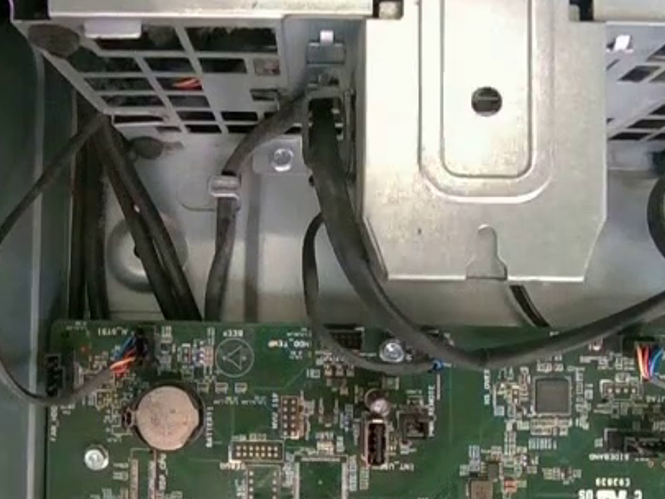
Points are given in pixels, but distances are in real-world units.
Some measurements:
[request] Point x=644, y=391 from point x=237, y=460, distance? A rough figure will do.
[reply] 133 millimetres
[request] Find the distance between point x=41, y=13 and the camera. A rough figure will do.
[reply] 138 millimetres
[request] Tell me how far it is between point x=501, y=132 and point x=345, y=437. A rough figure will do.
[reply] 114 millimetres
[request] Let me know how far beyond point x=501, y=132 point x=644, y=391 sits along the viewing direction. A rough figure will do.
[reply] 78 millimetres
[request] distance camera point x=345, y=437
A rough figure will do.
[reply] 205 millimetres
